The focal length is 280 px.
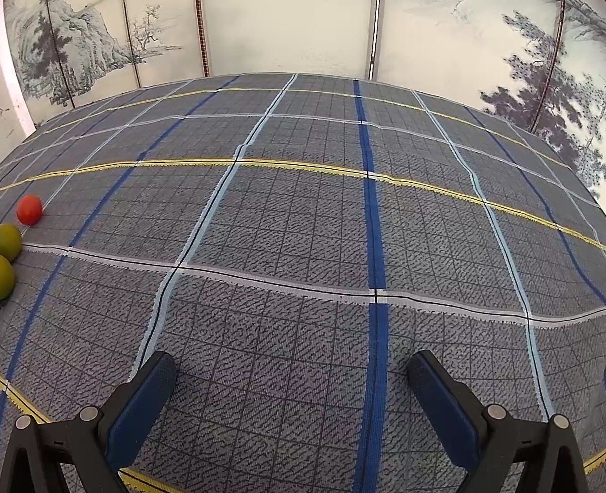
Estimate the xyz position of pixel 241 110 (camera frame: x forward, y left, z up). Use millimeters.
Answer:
(296, 71, 164)

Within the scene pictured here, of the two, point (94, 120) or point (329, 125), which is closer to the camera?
point (329, 125)

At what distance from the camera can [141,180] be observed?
20.2cm

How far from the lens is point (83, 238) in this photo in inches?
6.14

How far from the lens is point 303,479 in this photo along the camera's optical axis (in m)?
0.076

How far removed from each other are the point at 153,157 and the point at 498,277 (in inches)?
11.75

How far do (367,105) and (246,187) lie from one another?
231mm

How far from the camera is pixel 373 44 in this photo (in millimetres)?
589

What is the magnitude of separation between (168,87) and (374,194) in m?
0.484

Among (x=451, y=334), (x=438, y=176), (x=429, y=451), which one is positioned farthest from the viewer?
(x=438, y=176)

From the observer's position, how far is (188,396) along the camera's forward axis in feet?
0.314

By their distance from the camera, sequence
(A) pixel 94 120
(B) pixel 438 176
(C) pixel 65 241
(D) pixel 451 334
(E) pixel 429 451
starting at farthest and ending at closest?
(A) pixel 94 120, (B) pixel 438 176, (C) pixel 65 241, (D) pixel 451 334, (E) pixel 429 451

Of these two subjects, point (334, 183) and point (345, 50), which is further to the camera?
point (345, 50)

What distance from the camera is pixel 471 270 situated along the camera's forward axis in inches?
5.70

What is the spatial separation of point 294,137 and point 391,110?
161 mm

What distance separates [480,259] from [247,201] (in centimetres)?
15.8

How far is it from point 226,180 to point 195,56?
31.96 inches

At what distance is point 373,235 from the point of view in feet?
0.525

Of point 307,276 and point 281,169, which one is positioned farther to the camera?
point 281,169

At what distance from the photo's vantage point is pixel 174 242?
154mm

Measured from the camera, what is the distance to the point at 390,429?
89mm

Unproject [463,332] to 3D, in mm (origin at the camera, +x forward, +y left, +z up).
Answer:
(118, -82, -41)

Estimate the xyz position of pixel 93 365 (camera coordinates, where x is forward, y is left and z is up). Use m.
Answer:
(0.099, 0.105, -0.057)
